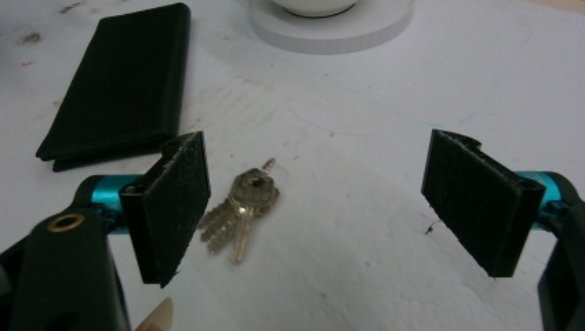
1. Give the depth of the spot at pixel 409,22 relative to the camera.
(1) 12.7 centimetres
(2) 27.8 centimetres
2
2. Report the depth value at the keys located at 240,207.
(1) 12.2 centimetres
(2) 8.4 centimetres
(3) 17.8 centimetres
3
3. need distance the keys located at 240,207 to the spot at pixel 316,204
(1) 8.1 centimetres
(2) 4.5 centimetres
2
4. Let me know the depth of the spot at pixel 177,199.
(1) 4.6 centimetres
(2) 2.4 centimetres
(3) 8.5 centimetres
3
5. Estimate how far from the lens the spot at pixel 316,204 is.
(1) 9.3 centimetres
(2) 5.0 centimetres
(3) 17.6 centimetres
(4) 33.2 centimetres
3
